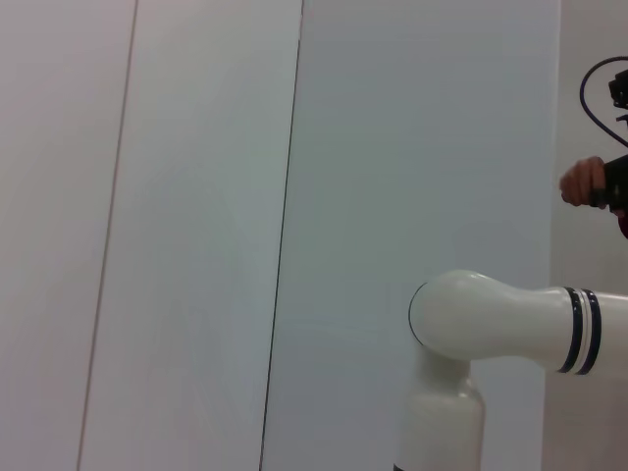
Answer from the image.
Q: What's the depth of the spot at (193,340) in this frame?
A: 699 millimetres
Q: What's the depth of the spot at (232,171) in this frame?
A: 778 millimetres
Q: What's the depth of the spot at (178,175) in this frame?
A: 664 millimetres
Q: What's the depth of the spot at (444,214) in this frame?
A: 871 millimetres
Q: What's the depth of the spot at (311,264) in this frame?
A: 909 millimetres
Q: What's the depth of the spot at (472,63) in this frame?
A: 895 millimetres
